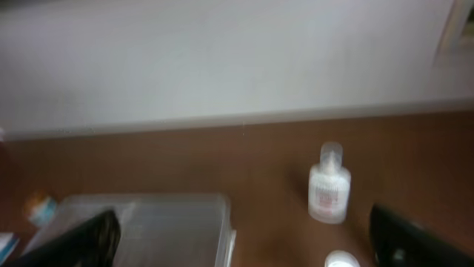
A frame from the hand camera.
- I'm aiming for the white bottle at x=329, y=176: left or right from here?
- Right, as far as I can tell.
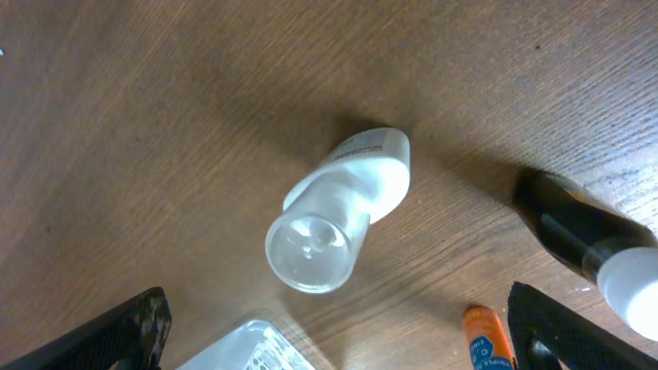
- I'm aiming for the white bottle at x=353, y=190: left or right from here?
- Right, as far as I can tell.
